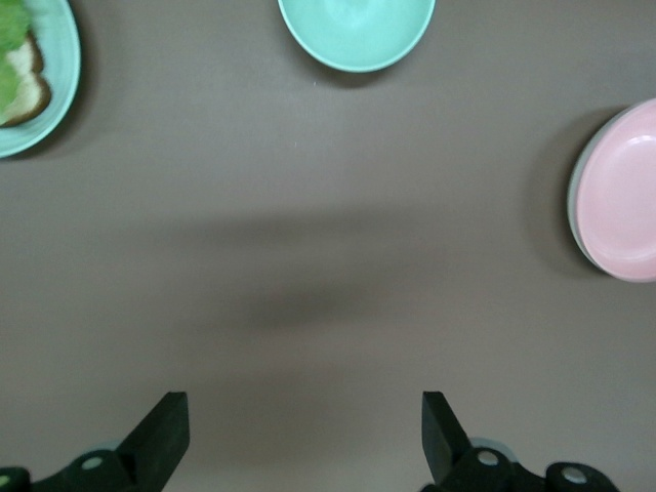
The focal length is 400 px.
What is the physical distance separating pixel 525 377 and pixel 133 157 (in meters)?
0.52

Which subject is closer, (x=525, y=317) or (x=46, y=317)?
(x=46, y=317)

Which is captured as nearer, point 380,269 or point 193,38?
point 193,38

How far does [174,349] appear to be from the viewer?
0.44 m

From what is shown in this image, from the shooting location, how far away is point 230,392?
458 mm

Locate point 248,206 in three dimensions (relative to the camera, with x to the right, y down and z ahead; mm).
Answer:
(-85, -45, 411)

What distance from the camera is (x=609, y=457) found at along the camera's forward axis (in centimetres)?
54.3

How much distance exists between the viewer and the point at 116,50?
364mm

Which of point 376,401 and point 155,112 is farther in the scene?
point 376,401

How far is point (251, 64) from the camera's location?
37.9cm

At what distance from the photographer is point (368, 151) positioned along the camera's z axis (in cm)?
41.0

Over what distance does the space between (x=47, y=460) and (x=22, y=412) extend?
0.219 ft

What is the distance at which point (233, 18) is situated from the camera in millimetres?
369

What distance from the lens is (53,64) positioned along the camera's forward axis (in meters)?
0.36

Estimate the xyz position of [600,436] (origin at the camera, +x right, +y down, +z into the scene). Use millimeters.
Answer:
(363, 251, 532)

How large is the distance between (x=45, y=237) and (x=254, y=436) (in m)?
0.32

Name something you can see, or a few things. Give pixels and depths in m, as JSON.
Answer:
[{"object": "pink plate", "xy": [619, 196], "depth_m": 0.443}]

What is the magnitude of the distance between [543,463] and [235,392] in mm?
425
